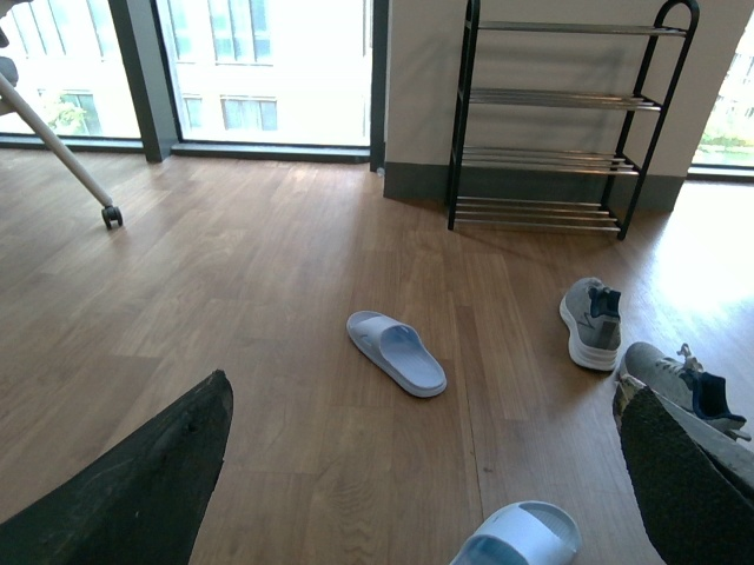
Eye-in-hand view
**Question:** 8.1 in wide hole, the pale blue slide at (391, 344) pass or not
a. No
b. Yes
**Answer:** b.

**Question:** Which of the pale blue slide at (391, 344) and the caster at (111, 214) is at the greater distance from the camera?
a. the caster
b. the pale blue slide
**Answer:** a.

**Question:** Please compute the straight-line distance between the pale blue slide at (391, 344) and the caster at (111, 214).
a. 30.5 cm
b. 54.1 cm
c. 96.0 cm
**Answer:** c.

